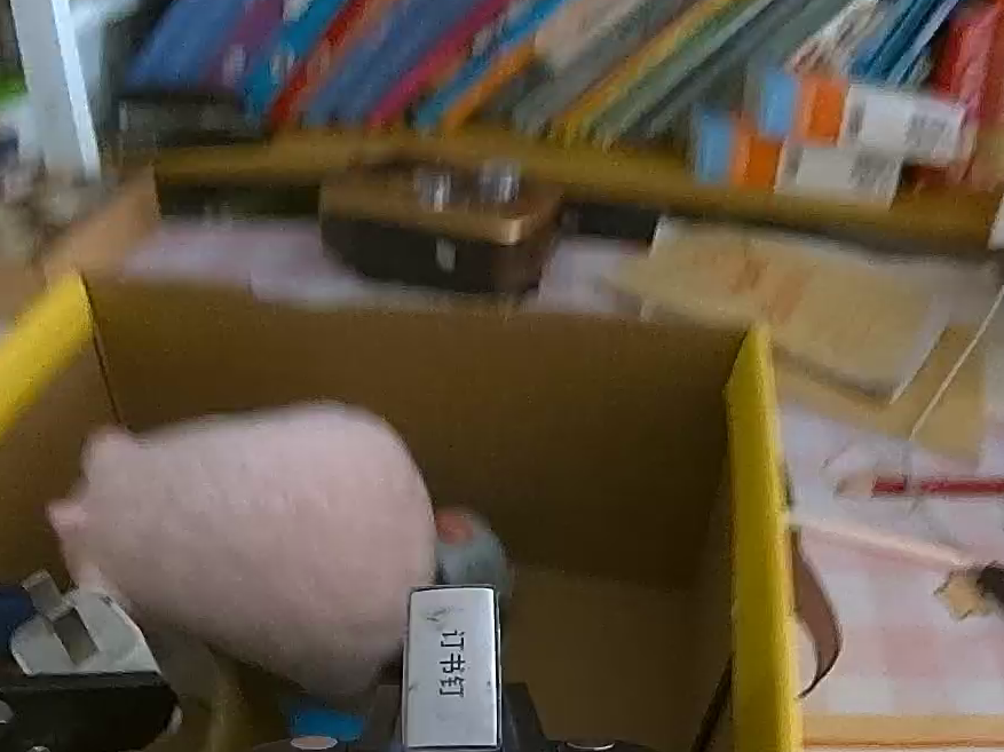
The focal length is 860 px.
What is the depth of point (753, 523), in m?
0.189
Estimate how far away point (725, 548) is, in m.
0.225
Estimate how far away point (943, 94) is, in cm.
46.9
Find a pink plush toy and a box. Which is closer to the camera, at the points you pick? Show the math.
Pink plush toy: pixel (279, 537), depth ~ 20.8 cm
Box: pixel (616, 449), depth ~ 27.1 cm
Comparison: 20.8 < 27.1
Closer to the camera: pink plush toy
